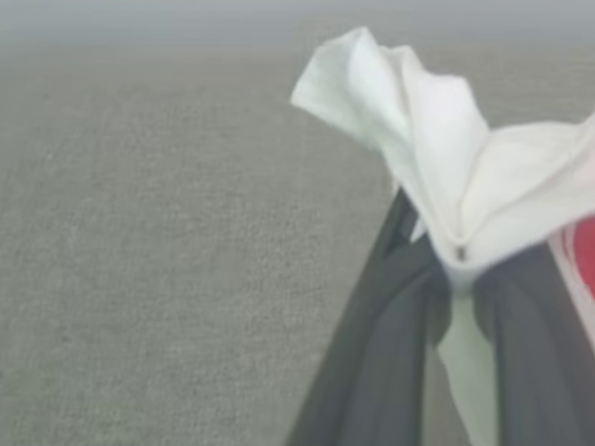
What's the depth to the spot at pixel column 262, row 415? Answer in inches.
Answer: It's 11.3 in away.
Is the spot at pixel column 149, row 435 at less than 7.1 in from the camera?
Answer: No.
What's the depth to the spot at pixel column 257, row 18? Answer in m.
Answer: It's roughly 0.617 m from the lens.
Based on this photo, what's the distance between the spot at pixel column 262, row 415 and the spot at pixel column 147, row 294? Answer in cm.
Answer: Around 8.3 cm.
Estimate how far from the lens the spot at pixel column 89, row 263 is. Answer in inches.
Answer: Maybe 13.5 in.
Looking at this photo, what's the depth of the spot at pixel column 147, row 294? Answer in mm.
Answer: The camera is 327 mm from the spot at pixel column 147, row 294.
